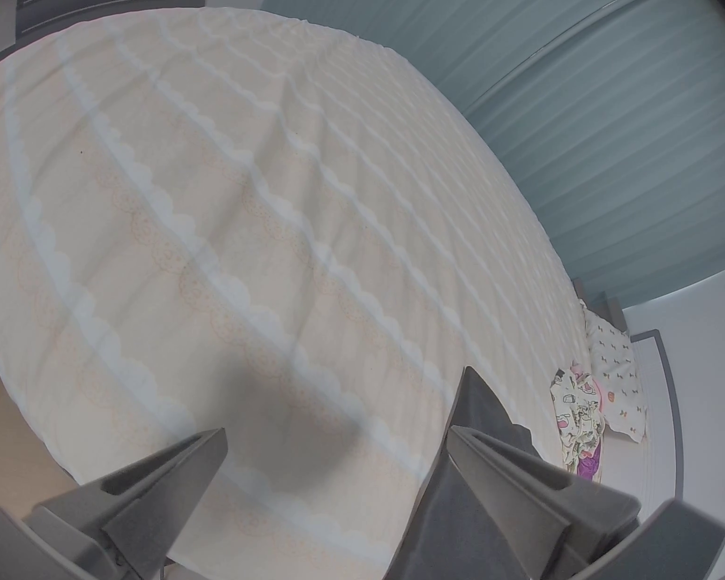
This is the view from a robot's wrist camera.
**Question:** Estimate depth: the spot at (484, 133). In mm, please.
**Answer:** 1212 mm

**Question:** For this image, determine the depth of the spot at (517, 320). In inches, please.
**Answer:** 15 in

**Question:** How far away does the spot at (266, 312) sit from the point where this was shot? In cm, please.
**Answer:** 15 cm

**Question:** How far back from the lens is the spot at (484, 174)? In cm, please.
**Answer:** 64 cm

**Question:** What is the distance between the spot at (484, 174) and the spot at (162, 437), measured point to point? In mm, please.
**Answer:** 830 mm

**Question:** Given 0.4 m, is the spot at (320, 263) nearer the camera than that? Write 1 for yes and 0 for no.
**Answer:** 1

